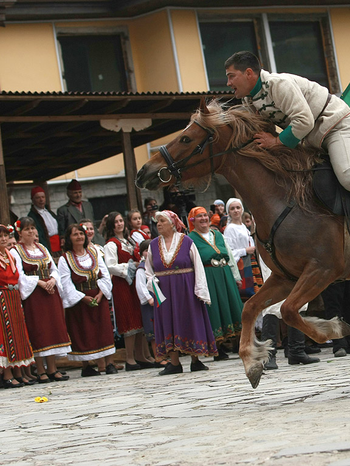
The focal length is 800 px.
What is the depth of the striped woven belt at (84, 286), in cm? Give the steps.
Endpoints: (76, 289), (97, 285)
Real span ≈ 32.5 cm
Span in pixels = √((97 - 76)² + (289 - 285)²) = 21 px
Depth = focal length · real span / span in pixels = 800 · 32.5 / 21 = 1238.1 cm
